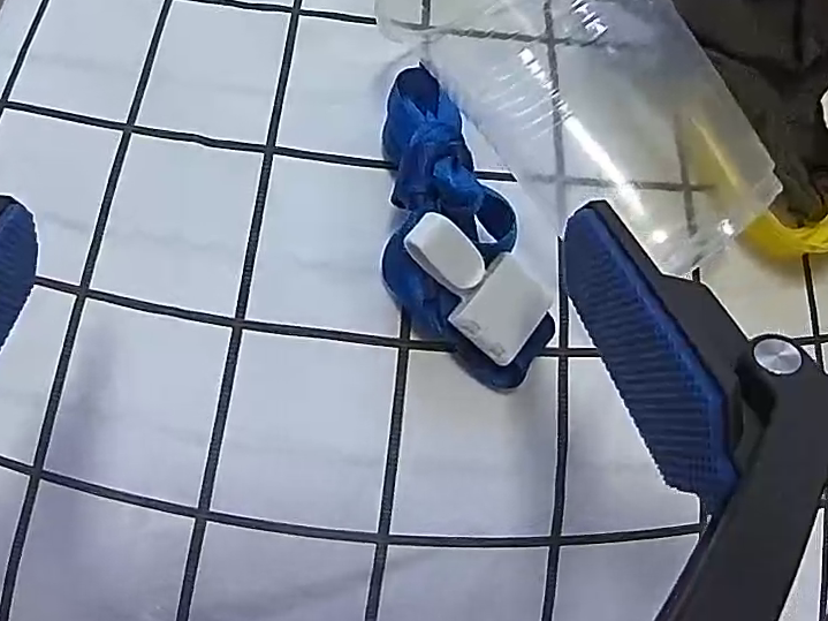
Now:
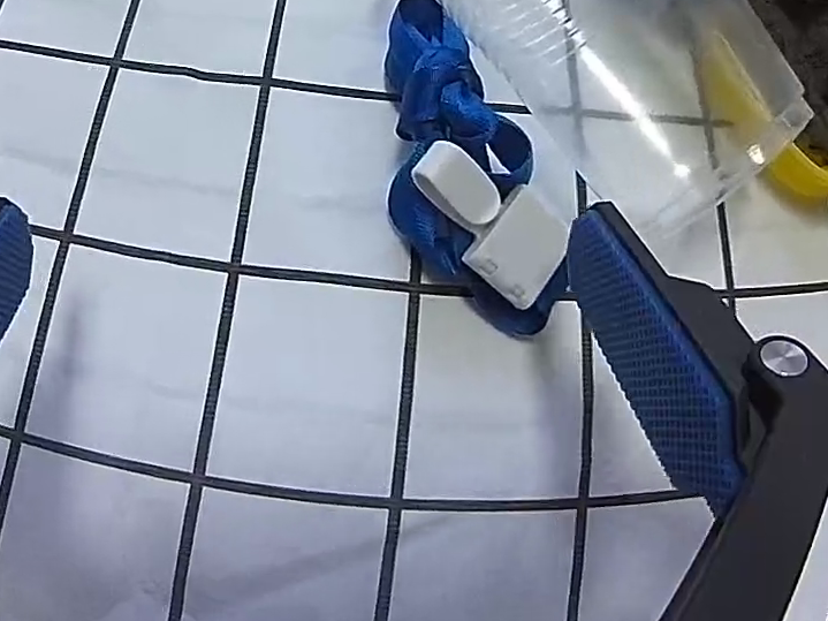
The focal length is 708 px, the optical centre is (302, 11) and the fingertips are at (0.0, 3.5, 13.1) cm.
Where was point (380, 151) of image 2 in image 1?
[376, 218]
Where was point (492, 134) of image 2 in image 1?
[480, 205]
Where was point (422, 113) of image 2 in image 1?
[415, 184]
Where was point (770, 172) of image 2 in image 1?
[747, 235]
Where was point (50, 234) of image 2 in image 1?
[65, 288]
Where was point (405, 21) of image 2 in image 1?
[403, 95]
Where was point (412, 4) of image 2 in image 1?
[409, 78]
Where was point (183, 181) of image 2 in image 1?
[191, 241]
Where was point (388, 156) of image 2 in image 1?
[382, 223]
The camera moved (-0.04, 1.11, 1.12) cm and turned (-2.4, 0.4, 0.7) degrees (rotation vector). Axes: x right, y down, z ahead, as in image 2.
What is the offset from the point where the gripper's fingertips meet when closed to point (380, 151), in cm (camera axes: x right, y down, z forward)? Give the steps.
Match in image 1: (376, 218)
Lens distortion: too large to triangulate
Depth by eye ≈ 16.1 cm
Right of the camera = (x - centre x) * depth / focal length = (380 - 302) * 16.1 / 708 = 1.8 cm
Down from the camera = (y - centre y) * depth / focal length = (151 - 11) * 16.1 / 708 = 3.2 cm
From the fingertips = (right, down, depth) - fingertips = (1.8, 3.2, 16.1) - (0.0, 3.5, 13.1) = (1.8, -0.3, 3.0) cm
Is that point where the fingertips would close? no
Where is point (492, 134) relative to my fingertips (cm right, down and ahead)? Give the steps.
Match in image 1: (480, 205)
Lens distortion: too large to triangulate
Depth by eye ≈ 13.9 cm
Right of the camera ≈ 3.9 cm
Down from the camera ≈ 2.5 cm
From the fingertips = (right, down, depth) - fingertips = (3.9, 2.5, 13.9) - (0.0, 3.5, 13.1) = (3.9, -1.0, 0.8) cm
Is that point where the fingertips would close? maybe
